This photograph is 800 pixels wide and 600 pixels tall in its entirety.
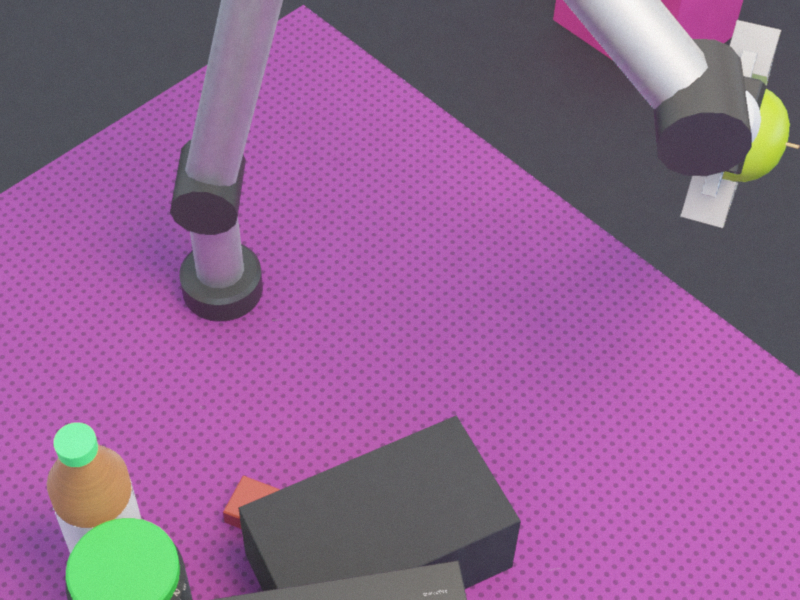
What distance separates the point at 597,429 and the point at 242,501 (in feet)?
1.067

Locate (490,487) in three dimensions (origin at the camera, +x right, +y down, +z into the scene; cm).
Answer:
(7.3, 15.1, 114.3)

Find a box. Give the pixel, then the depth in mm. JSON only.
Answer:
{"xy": [386, 515], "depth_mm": 1126}

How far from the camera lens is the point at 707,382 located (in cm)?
131.0

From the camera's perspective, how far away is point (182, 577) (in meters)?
1.061

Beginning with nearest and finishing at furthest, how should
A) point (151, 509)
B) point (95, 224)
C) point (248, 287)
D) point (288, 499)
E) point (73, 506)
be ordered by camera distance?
point (73, 506), point (288, 499), point (151, 509), point (248, 287), point (95, 224)

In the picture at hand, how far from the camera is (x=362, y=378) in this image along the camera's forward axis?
1.305 m

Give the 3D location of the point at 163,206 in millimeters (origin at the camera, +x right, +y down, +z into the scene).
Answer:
(-238, -94, 1423)

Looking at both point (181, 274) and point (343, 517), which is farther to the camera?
point (181, 274)

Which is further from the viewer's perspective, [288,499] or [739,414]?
[739,414]

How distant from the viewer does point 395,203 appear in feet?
4.693

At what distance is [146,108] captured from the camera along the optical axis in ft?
4.928

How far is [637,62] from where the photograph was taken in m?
0.871

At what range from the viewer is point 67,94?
2668 millimetres

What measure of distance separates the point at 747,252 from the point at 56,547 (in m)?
1.585

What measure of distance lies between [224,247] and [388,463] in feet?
0.863

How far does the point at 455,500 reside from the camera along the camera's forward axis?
113.5 centimetres

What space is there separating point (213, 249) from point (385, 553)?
13.14 inches
